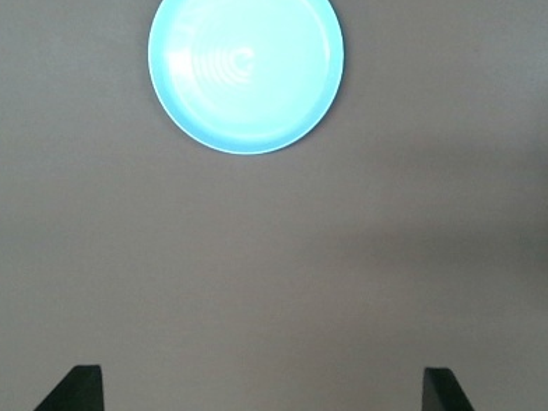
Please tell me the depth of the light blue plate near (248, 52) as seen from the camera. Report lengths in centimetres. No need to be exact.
~52 centimetres
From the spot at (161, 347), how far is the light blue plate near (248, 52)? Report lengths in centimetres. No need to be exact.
~32 centimetres
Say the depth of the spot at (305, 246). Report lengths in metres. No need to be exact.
~0.56 metres
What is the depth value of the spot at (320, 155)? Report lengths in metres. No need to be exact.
~0.54 metres
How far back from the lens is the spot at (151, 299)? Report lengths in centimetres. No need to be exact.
~58 centimetres
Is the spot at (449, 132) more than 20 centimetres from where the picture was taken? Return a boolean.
true
